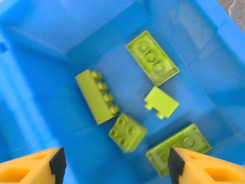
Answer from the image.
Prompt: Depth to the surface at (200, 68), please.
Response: about 180 mm

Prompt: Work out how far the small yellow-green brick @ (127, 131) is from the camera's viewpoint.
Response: about 206 mm

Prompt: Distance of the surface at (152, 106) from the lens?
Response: about 191 mm

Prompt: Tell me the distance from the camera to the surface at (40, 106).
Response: about 135 mm

